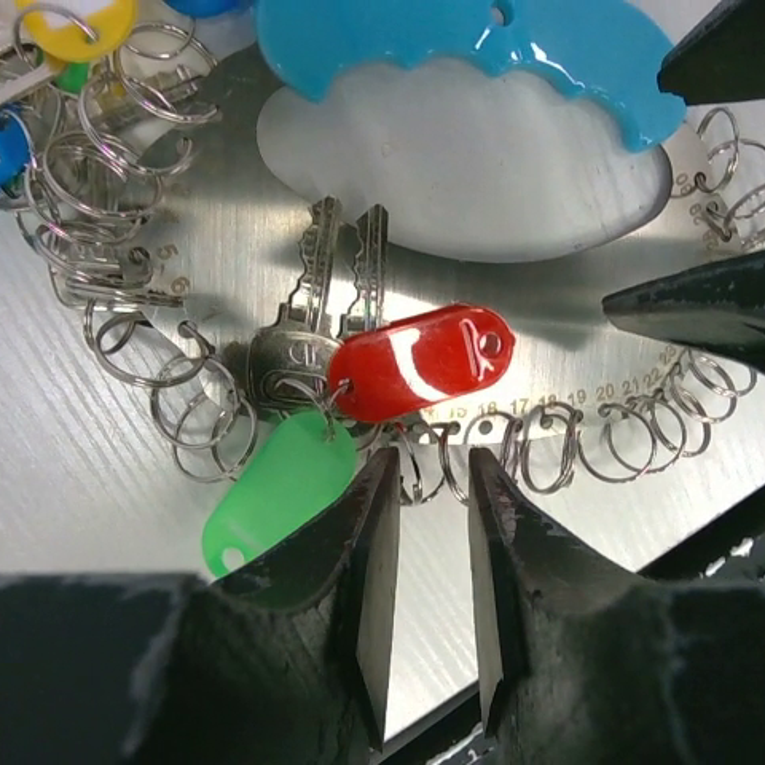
Suppose the red-tagged key at x=426, y=359 slid a tiny bit right within the picture. Would its on-screen distance from the green tag at x=298, y=474 grow?
=> Yes
A guess about which side of the green tag at x=298, y=474 the red-tagged key at x=426, y=359 is on turned out incorrect. Which side was guessed, right or left?
=> Left
If someone viewed this photo upside down, would the green tag at x=298, y=474 look higher than the red-tagged key at x=426, y=359 to them?
=> Yes
